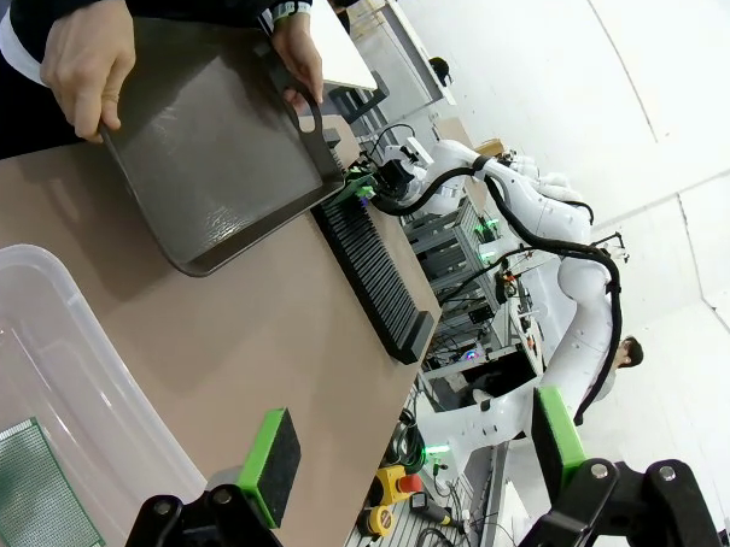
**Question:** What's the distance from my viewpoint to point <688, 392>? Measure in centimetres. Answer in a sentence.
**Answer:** It's about 296 cm away.

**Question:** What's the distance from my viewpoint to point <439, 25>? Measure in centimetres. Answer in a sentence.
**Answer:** It's about 363 cm away.

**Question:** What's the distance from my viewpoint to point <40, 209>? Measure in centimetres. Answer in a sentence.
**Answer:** It's about 33 cm away.

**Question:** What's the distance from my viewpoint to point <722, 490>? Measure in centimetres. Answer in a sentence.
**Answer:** It's about 201 cm away.

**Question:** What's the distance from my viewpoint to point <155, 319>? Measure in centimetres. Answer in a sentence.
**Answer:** It's about 42 cm away.

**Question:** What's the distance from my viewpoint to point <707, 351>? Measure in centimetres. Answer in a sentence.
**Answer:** It's about 316 cm away.

